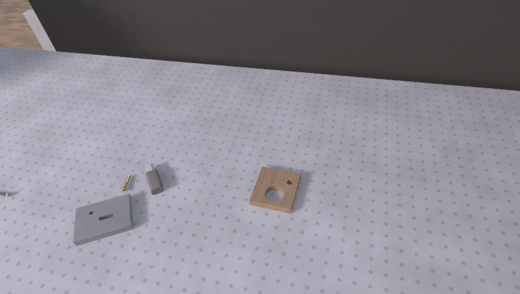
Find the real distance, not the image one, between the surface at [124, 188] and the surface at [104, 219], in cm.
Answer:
5.2
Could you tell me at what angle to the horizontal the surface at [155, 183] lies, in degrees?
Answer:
1
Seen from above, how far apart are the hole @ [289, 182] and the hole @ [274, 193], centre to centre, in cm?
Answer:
2.7
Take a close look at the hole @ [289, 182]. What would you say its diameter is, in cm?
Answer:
0.8
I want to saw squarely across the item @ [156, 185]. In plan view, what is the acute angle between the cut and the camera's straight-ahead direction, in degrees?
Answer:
65
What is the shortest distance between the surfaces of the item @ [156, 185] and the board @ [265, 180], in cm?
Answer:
12.0
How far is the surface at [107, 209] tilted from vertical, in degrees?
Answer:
90
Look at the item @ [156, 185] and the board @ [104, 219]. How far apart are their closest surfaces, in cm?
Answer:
2.6
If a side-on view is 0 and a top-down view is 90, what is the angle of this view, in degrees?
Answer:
45
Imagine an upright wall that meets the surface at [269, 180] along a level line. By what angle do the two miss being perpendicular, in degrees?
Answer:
0
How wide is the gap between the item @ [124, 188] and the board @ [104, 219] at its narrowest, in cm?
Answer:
1.3
